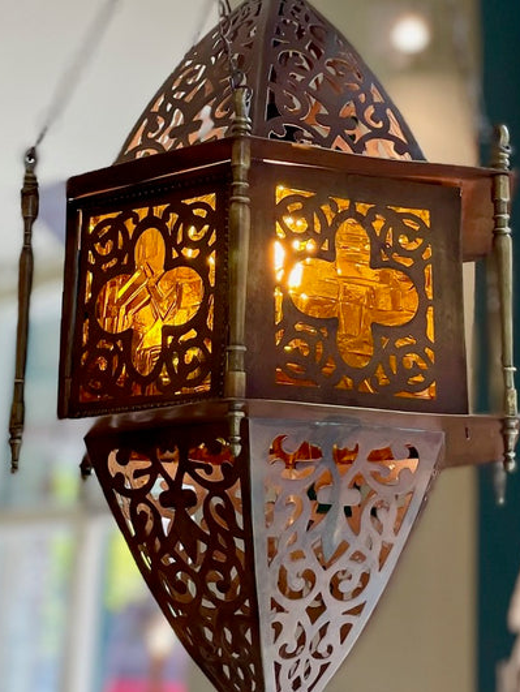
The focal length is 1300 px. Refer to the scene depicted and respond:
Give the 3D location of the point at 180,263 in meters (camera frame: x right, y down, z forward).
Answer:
(-0.04, -0.04, 0.71)

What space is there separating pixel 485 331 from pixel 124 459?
4.45 ft

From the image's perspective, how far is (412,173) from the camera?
719 mm

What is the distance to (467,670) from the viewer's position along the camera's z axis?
2.21m

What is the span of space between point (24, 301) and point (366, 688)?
1543 millimetres

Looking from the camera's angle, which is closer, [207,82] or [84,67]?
[207,82]

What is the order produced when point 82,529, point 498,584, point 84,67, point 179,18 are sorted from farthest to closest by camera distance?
point 82,529
point 84,67
point 498,584
point 179,18

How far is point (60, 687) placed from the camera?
5.19m

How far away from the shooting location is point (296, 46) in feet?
2.64

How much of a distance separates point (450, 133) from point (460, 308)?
4.29ft

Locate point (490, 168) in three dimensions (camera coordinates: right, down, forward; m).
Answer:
(0.14, -0.10, 0.75)

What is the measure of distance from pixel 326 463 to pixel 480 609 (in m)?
1.37

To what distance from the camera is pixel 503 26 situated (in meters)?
2.16

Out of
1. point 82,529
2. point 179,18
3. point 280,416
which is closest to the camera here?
point 280,416

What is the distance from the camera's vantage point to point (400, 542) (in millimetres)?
747

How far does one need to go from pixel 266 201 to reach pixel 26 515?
4793mm

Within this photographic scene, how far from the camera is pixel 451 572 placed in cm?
225

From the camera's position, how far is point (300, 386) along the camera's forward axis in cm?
67

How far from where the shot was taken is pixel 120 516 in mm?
775

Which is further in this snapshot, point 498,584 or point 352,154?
point 498,584

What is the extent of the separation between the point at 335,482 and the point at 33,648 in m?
4.87

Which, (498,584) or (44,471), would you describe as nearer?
(498,584)

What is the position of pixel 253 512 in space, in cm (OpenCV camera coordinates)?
(0, 9, 69)
